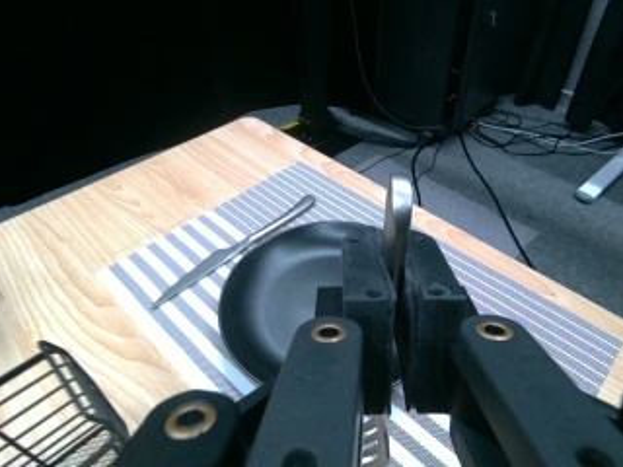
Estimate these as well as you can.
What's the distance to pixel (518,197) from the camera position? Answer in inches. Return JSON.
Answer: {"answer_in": 59.6}
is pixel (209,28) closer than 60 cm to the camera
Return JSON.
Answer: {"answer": false}
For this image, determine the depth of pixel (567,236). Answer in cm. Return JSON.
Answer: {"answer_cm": 135.2}
